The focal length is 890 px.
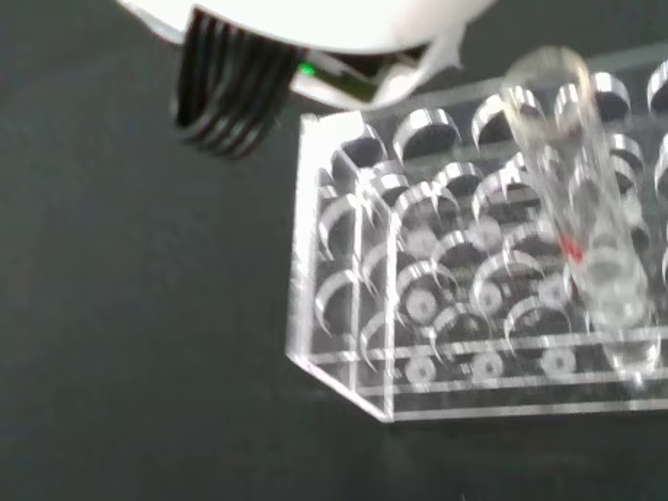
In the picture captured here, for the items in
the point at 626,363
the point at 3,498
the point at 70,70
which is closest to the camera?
the point at 626,363

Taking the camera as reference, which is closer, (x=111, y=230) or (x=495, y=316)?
(x=495, y=316)

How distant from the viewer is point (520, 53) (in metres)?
0.351

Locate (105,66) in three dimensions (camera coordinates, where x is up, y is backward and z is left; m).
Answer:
(0.092, -0.448, 0.114)

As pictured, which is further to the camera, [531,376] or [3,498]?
[3,498]

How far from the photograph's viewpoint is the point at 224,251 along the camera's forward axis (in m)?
0.376

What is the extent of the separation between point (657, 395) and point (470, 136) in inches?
4.60

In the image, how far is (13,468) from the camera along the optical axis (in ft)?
1.244

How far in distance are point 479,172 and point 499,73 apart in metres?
0.045

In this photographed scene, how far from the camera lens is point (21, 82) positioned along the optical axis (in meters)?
0.472

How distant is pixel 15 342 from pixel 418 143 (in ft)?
0.677

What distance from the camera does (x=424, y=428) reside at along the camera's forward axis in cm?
31.1

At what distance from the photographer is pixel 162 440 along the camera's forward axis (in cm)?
35.4

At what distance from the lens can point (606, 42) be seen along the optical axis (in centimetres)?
33.7

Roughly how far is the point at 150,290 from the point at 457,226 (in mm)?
140

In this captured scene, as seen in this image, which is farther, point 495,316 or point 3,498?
point 3,498

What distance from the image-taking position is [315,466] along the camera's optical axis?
0.323 m

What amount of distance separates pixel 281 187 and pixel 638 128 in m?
0.142

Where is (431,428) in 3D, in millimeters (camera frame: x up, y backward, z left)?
(-63, -310, -34)

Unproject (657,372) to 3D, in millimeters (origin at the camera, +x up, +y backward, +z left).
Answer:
(-39, -286, -103)

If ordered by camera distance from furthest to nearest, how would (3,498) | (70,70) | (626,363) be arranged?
(70,70)
(3,498)
(626,363)

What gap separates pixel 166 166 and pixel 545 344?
0.195m

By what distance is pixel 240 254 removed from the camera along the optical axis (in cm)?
37.2
